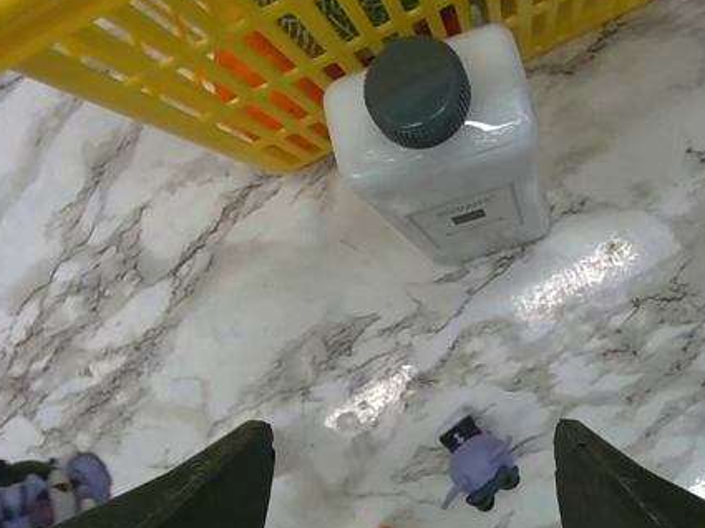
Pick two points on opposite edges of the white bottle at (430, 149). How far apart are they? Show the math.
Actual size ≈ 7.3 cm
Edges: (341, 170), (537, 125)
Apparent size = sqrt((537 - 341)^2 + (170 - 125)^2) = 201 px
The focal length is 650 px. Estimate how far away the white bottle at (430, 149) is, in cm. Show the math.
Depth = focal length * actual size / apparent size = 650 * 7.3 / 201 = 23.6 cm
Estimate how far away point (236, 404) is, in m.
0.418
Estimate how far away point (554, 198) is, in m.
0.385
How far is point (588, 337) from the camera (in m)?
0.378
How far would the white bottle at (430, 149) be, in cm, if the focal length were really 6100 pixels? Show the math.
Depth = focal length * actual size / apparent size = 6100 * 7.3 / 201 = 221.5 cm
